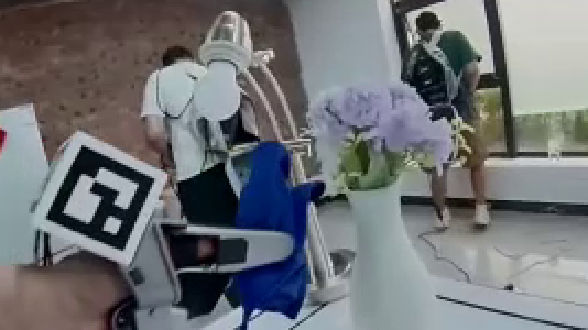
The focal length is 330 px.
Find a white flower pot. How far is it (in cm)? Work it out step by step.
Location: (393, 284)
Endpoints: (351, 276), (423, 266)
Span in pixels = sqrt((423 - 351)**2 + (276 - 266)**2) = 73 px
True span ~ 8.0 cm
Depth = focal length * true span / span in pixels = 330 * 8.0 / 73 = 36.2 cm
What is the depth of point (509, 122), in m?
2.570
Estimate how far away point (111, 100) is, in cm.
221.7
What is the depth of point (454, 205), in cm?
290.8
